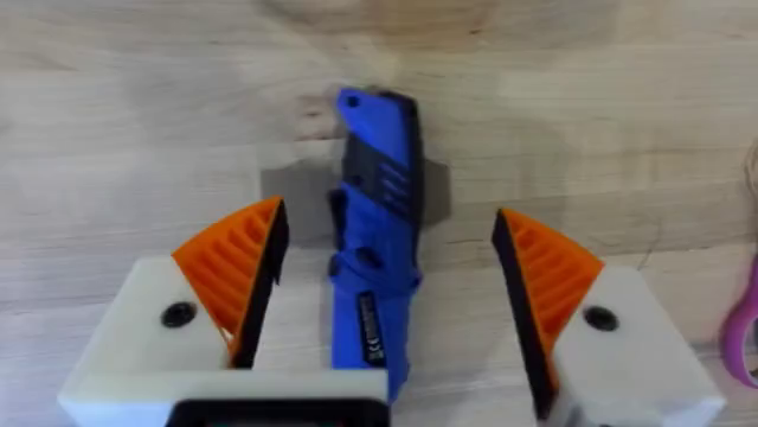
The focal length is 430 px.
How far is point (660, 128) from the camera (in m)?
0.288
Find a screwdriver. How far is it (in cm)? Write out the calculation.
Pixel: (378, 261)
Edges: (334, 244), (417, 247)
Size in the image = √((417 - 334)² + (247 - 244)²) = 83 px
Real size ≈ 4.9 cm
Distance = focal length × real size / size in the image = 430 × 4.9 / 83 = 25.4 cm
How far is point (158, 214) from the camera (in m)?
0.267
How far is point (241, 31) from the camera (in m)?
0.251
